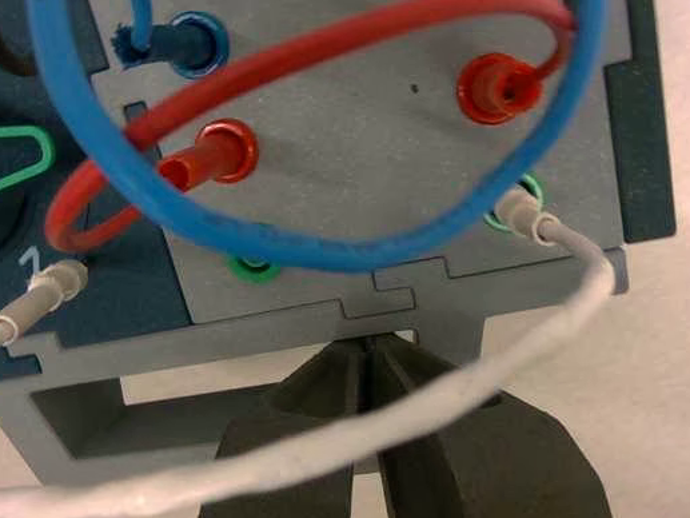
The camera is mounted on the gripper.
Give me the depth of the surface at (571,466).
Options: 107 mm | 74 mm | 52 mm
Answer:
74 mm
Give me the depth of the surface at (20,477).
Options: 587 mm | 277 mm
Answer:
277 mm
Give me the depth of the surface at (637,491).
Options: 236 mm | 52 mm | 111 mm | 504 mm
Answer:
236 mm
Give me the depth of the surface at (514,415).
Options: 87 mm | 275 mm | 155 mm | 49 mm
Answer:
87 mm
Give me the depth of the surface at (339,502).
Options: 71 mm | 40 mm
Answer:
71 mm
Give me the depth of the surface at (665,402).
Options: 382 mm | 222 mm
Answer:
222 mm
